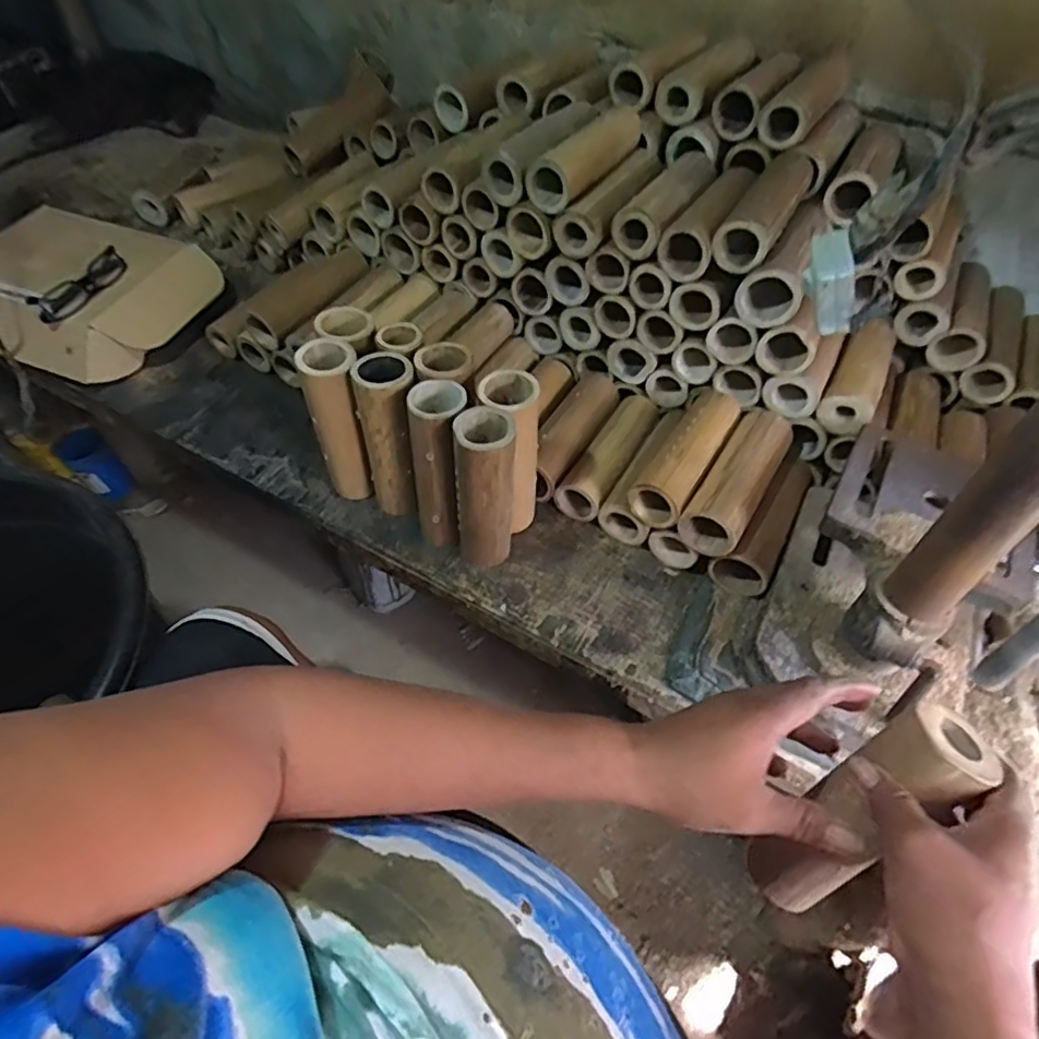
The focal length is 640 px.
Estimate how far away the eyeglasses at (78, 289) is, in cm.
79.3
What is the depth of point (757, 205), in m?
0.631
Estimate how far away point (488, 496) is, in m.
0.583
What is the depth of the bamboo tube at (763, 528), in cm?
67.0
